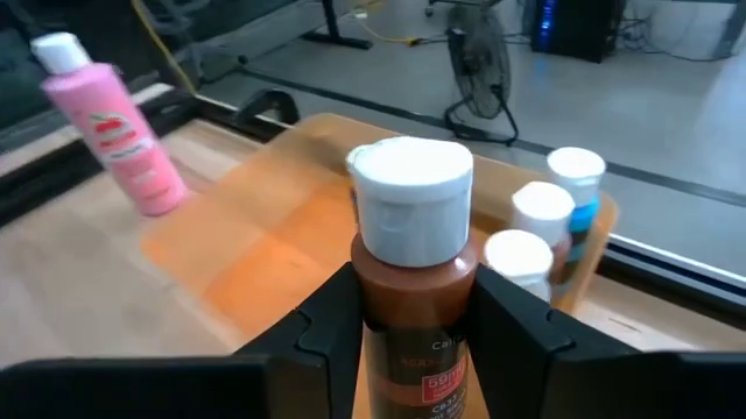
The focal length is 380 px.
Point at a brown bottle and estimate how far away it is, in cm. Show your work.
Pixel: (415, 260)
Opposite edges: (359, 278), (473, 278)
Span in pixels = 473 - 359 = 114 px
Physical span ≈ 2.7 cm
Distance = focal length * physical span / span in pixels = 380 * 2.7 / 114 = 9.0 cm
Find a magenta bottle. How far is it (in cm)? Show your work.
Pixel: (84, 87)
Opposite edges: (84, 139), (132, 101)
Span in pixels = sqrt((132 - 84)^2 + (139 - 101)^2) = 61 px
Physical span ≈ 4.9 cm
Distance = focal length * physical span / span in pixels = 380 * 4.9 / 61 = 30.5 cm
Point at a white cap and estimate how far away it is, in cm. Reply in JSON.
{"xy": [413, 172], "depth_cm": 8.2}
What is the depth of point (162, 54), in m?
2.003
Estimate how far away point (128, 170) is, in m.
0.339
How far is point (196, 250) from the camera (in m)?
0.281
